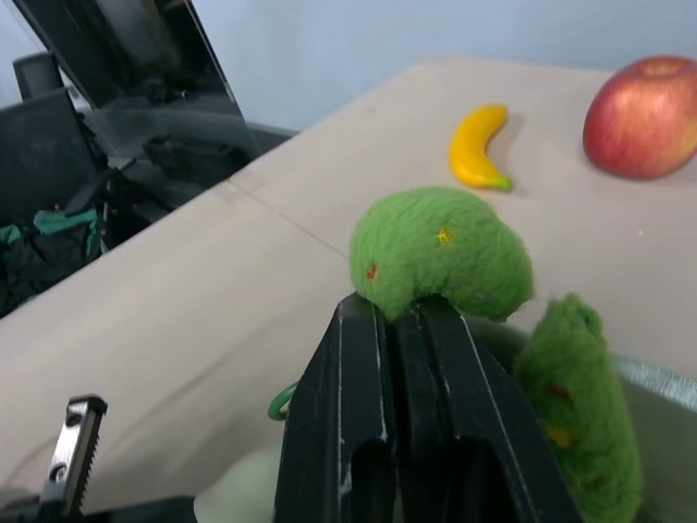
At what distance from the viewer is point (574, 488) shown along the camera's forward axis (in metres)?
0.073

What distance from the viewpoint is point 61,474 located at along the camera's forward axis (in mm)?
161

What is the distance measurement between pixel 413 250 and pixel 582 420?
0.042 meters

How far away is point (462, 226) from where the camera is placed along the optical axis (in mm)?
90

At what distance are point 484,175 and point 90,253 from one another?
1230mm

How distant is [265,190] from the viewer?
1.728 ft

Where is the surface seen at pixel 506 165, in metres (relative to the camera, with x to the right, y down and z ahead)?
(0.156, -0.093, 0.411)

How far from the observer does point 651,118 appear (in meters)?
0.313

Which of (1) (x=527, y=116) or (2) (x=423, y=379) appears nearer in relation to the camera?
(2) (x=423, y=379)

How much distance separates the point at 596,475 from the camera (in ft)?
0.236

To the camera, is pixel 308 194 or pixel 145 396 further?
pixel 308 194

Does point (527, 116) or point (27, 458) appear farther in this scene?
point (527, 116)

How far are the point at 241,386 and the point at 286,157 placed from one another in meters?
0.348

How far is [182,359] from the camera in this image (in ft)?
1.154

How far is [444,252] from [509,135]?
0.409m

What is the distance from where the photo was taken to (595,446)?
7.3 centimetres

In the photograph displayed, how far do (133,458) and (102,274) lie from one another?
27.2 centimetres

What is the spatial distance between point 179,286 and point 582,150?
0.408 m

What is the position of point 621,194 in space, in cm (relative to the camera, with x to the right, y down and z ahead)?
(22.4, -5.4, 34.3)

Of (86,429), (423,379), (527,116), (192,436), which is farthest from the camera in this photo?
(527,116)

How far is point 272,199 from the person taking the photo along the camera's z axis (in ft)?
1.649

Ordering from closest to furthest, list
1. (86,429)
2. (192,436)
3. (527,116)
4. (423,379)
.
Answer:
(423,379), (86,429), (192,436), (527,116)

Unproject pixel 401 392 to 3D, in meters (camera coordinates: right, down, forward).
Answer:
(0.009, 0.021, 0.068)
